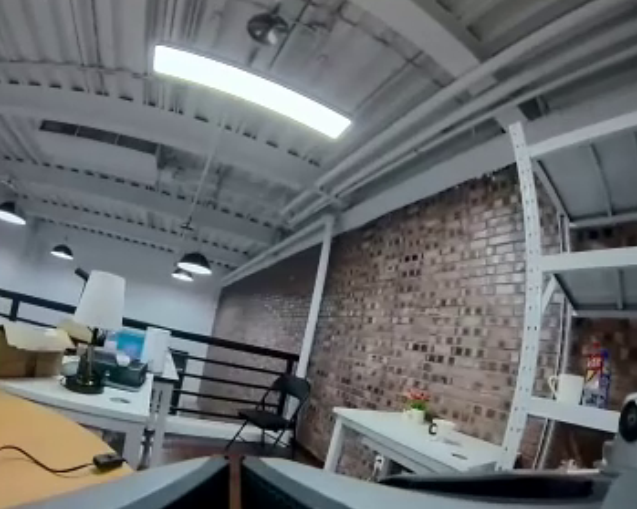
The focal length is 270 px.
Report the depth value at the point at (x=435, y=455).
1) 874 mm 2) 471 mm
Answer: 1)
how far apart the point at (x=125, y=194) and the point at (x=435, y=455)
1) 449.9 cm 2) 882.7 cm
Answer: 1)
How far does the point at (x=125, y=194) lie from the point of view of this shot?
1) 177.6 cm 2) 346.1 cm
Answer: 2)
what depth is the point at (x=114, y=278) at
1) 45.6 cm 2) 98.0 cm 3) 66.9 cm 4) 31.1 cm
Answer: 3)
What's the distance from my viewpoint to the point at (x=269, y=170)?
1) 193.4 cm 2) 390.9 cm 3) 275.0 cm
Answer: 3)
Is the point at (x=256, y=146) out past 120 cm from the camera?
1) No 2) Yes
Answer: 2)
